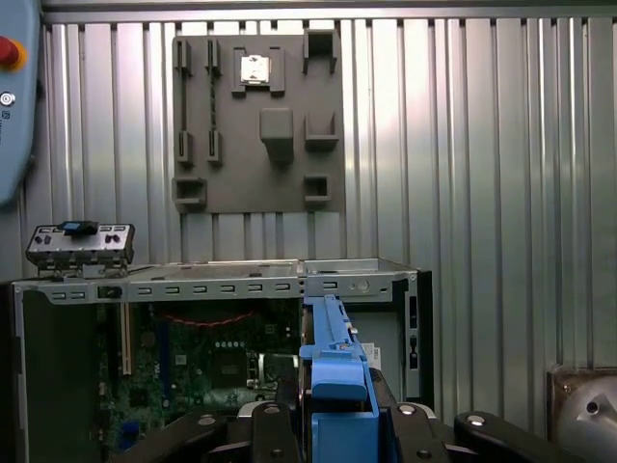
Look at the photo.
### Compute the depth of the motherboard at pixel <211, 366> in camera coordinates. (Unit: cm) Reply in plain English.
Measured from the camera, the motherboard at pixel <211, 366> is 45.8 centimetres away.

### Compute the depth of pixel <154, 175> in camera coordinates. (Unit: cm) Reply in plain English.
Measured from the camera, pixel <154, 175> is 47.1 centimetres away.

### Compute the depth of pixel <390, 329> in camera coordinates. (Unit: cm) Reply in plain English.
Measured from the camera, pixel <390, 329> is 32.1 centimetres away.

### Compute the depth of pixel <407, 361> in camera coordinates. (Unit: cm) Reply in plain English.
Measured from the camera, pixel <407, 361> is 31.3 centimetres away.

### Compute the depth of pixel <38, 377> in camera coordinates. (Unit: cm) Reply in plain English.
Measured from the camera, pixel <38, 377> is 32.6 centimetres away.

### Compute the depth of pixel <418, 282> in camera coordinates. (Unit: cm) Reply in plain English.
Measured from the camera, pixel <418, 282> is 31.0 centimetres away.

